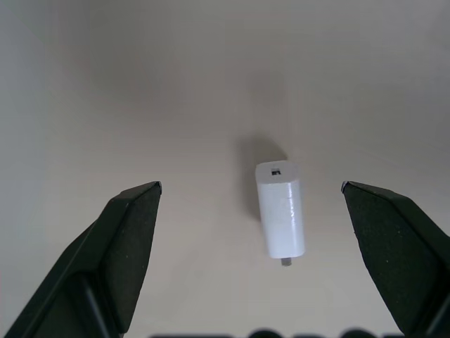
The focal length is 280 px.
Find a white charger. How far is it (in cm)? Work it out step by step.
Location: (277, 177)
Endpoints: (275, 161), (286, 265)
Size in pixels = √((286 − 275)² + (265 − 161)²) = 105 px
Physical size ≈ 5.8 cm
Distance from the camera = focal length × physical size / size in pixels = 280 × 5.8 / 105 = 15.5 cm
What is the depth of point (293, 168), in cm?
14.7
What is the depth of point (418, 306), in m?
0.07
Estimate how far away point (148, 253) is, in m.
0.09
